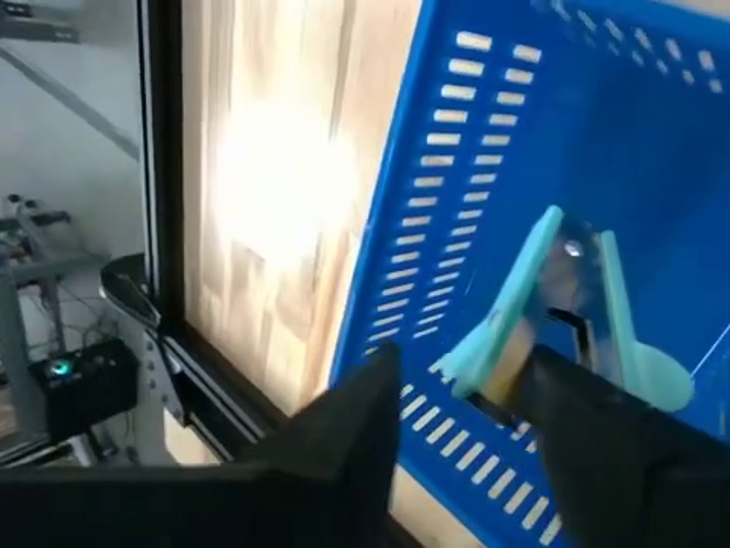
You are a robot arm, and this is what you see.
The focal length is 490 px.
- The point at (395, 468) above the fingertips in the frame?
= no
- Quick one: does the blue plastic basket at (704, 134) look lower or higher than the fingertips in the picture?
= higher
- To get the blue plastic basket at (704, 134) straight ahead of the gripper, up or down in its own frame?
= up
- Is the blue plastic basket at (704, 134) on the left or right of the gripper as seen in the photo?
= right
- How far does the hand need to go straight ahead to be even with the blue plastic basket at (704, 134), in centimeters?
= 8.5
